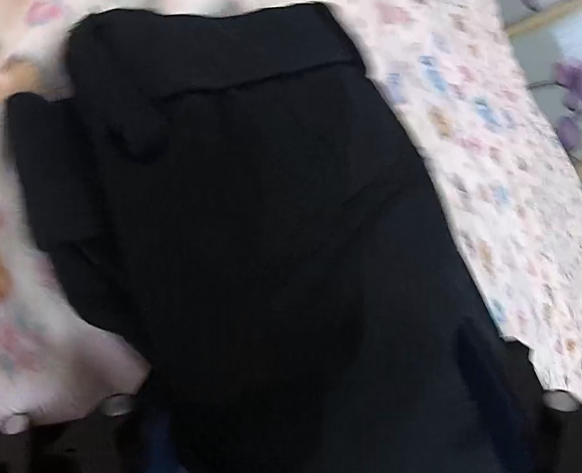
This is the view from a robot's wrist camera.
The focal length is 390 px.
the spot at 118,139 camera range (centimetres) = 10.1
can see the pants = Yes
